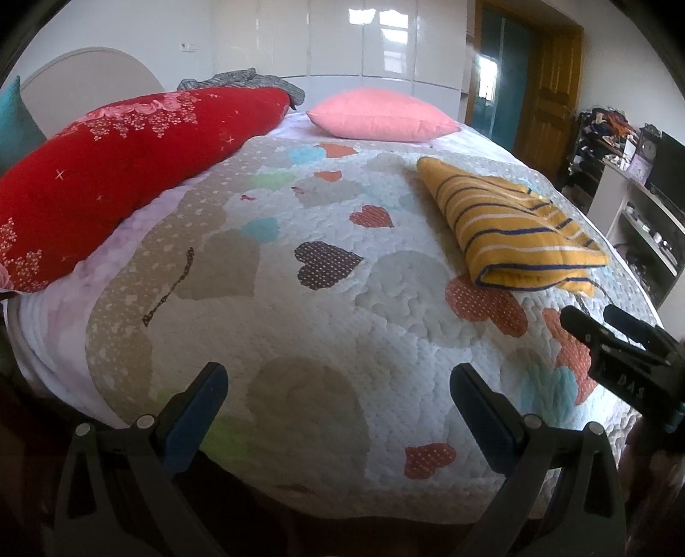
Where in the image do you see the long red bolster, and how far from the camera (in millimetres)? Answer 'N/A' if you can't see it.
(x=129, y=172), 314 mm
Guess how far point (x=209, y=86) is from the lens. No need to be exact.
748 mm
What's the distance from my viewpoint to point (x=403, y=219)? No need to be exact.
336 mm
